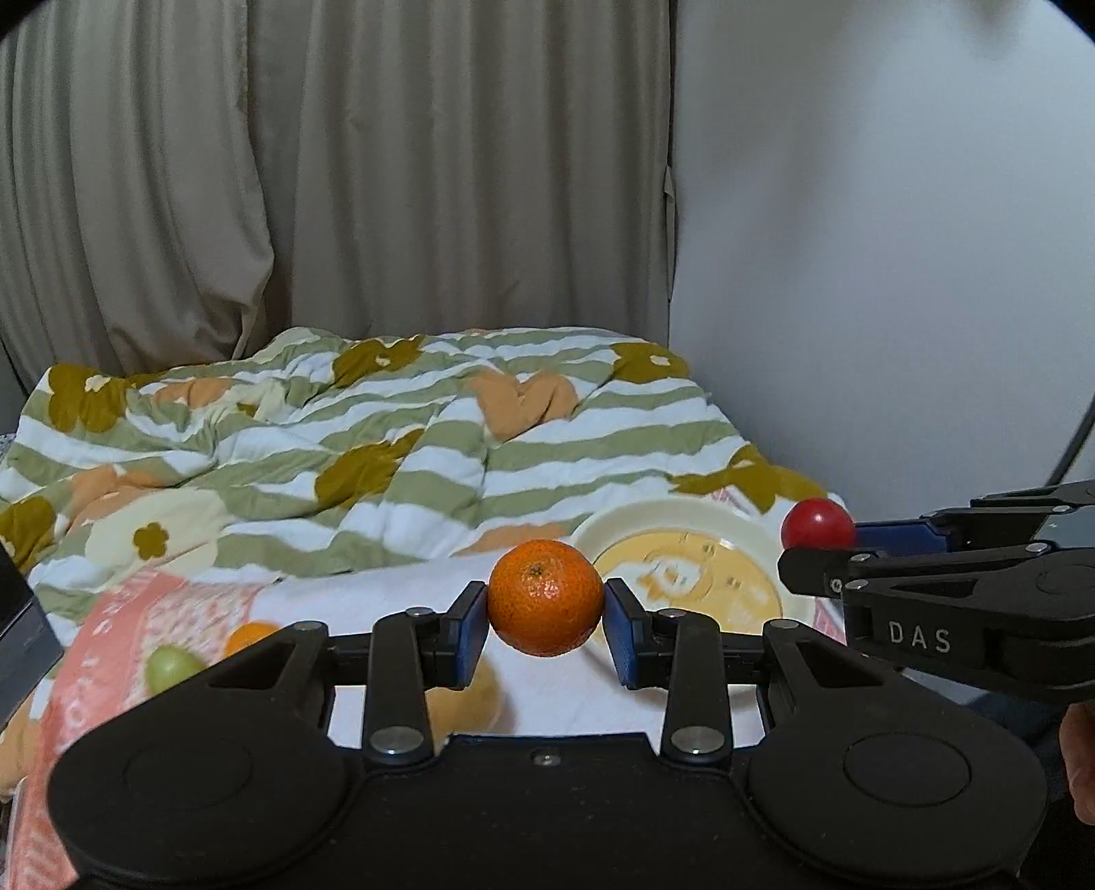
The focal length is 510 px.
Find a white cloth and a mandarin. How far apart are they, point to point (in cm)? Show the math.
White cloth: at (384, 593), depth ≈ 39.5 cm
Mandarin: at (545, 598), depth ≈ 13.5 cm
Offset across the image ≈ 14.6 cm
Depth offset = 39.5 − 13.5 = 26.0 cm
Straight-line distance = √(offset across the image² + depth offset²) = √(14.6² + 26.0²) = 29.8 cm
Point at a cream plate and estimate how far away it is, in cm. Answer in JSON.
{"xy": [746, 531], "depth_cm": 42.8}
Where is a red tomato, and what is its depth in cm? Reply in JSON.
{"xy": [818, 522], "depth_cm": 17.6}
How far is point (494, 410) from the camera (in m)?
0.929
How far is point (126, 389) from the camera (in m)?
0.822
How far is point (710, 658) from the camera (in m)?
0.088
